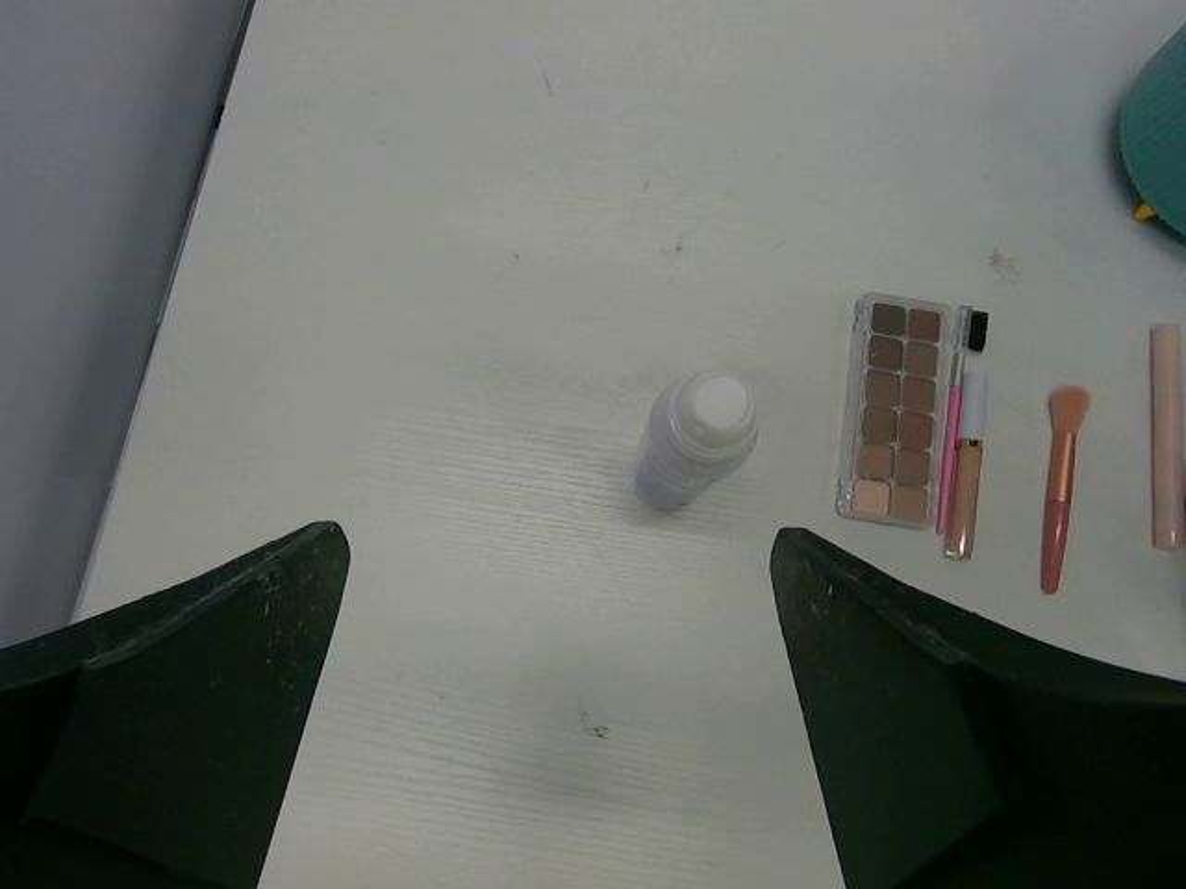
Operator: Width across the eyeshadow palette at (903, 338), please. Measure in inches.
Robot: 2.1 inches
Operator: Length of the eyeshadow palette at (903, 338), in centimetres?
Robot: 13.1 centimetres
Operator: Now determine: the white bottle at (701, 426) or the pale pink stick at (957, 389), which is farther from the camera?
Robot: the pale pink stick
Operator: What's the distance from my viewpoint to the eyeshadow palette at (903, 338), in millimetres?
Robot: 415 millimetres
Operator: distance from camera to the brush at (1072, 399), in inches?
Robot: 16.1 inches
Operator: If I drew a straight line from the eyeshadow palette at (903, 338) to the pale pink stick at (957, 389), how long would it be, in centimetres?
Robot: 4.2 centimetres
